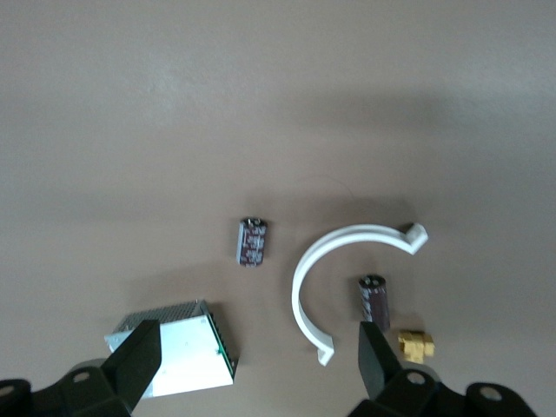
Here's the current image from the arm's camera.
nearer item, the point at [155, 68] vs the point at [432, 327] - the point at [155, 68]
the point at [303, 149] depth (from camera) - 34.7 centimeters
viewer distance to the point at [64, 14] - 31.7 centimeters
